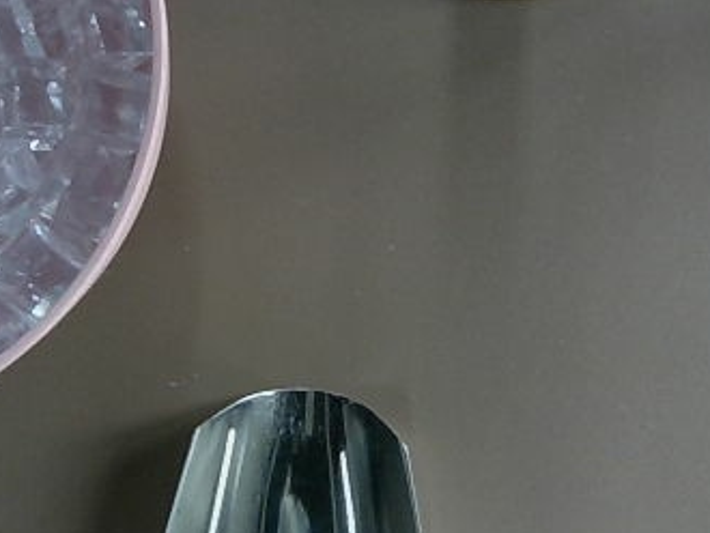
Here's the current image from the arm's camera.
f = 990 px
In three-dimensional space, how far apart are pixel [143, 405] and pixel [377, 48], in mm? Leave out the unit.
149
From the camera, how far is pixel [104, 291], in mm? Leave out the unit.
348
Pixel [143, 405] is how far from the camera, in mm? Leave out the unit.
347
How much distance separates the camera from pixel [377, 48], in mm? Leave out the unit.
347
